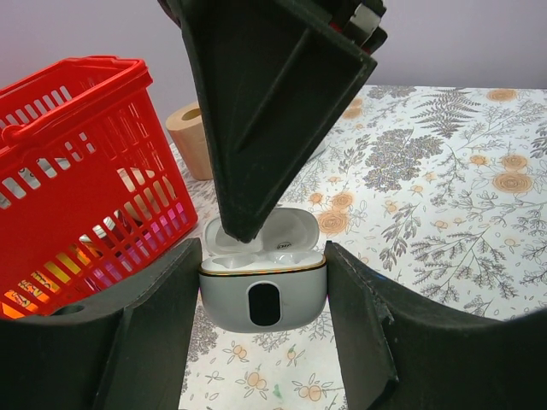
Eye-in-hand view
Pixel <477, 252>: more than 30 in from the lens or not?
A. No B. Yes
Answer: A
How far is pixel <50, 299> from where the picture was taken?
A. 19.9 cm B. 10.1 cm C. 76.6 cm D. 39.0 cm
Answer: D
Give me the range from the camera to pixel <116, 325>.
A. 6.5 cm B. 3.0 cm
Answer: A
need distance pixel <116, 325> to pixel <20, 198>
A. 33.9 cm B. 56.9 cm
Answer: A
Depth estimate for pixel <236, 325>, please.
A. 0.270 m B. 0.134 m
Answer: B
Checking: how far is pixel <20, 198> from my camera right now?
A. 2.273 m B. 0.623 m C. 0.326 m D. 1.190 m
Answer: C
